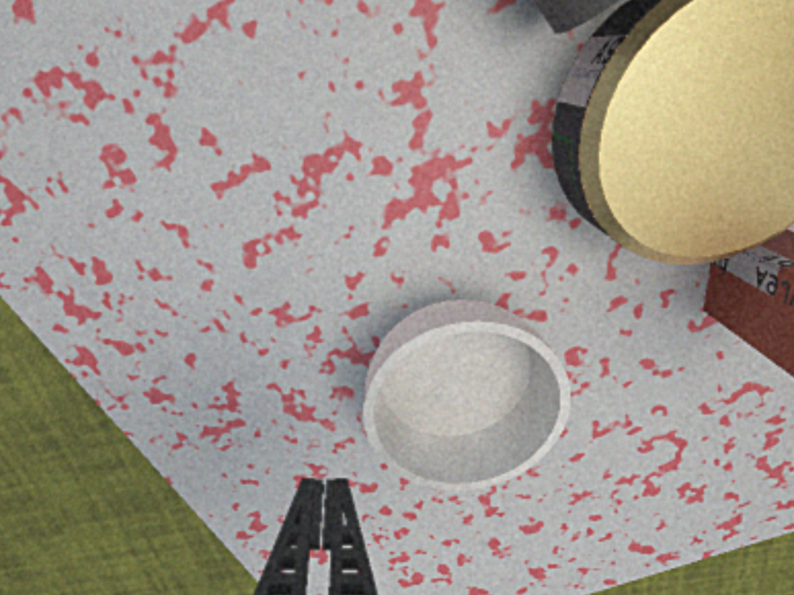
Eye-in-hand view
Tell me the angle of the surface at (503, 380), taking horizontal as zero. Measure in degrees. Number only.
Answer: 0
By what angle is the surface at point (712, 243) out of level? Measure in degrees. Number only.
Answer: 1
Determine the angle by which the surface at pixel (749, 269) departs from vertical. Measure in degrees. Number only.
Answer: 0
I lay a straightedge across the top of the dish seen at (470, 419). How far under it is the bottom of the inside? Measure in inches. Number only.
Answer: 1
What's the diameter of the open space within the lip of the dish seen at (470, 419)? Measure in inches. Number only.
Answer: 3
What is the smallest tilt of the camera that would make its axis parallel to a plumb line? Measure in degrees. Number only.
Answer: 24
